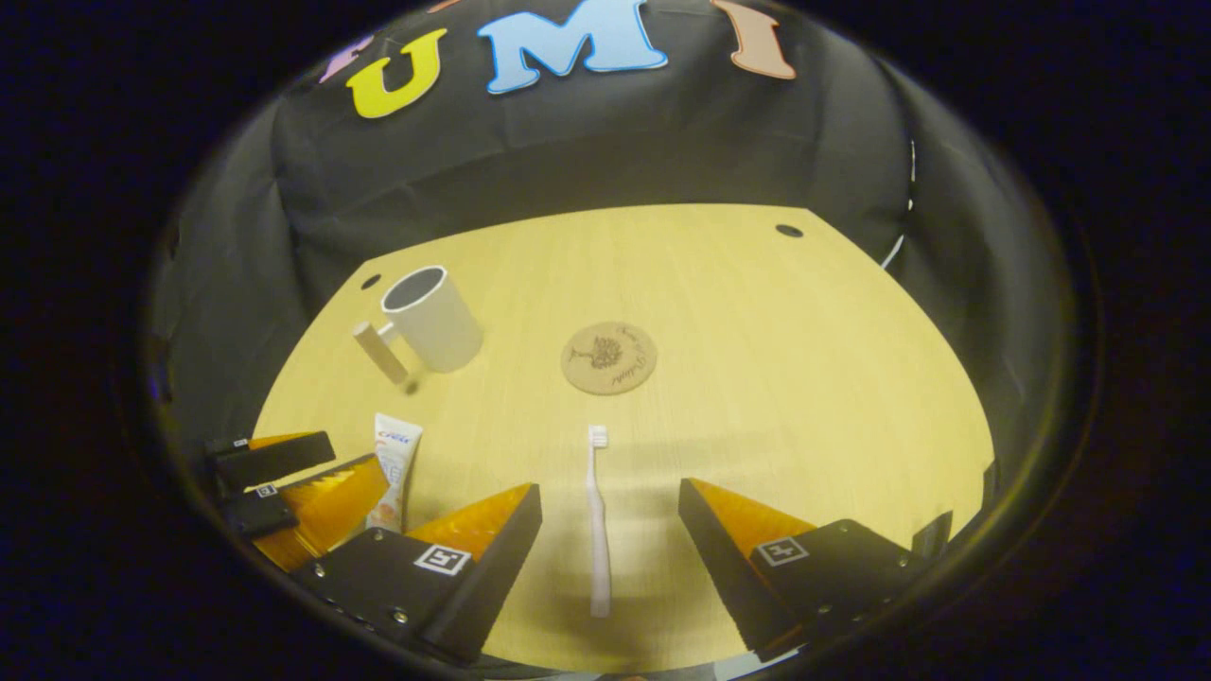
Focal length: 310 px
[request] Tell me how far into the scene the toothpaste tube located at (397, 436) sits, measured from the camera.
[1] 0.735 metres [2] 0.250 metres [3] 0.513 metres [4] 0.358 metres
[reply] [2]
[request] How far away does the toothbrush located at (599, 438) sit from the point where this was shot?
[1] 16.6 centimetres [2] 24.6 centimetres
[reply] [2]
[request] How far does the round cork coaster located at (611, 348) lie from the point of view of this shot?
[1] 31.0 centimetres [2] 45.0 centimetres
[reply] [1]
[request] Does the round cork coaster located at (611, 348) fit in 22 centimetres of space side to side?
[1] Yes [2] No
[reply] [1]
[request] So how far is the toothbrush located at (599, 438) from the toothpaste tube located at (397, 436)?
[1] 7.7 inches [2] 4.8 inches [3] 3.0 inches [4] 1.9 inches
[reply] [1]
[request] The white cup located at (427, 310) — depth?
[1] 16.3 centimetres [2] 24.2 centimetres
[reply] [2]
